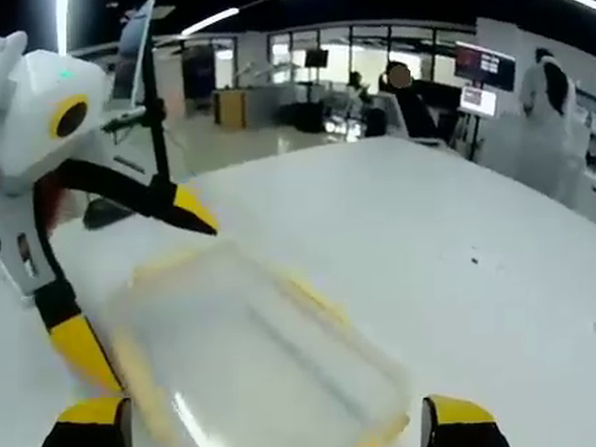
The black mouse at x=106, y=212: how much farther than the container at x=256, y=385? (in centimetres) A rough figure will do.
21 cm
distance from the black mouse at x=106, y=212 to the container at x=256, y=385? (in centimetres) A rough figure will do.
37 cm
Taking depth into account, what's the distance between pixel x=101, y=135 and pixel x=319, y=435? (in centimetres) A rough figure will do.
26 cm
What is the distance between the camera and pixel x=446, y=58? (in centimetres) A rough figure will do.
406 cm
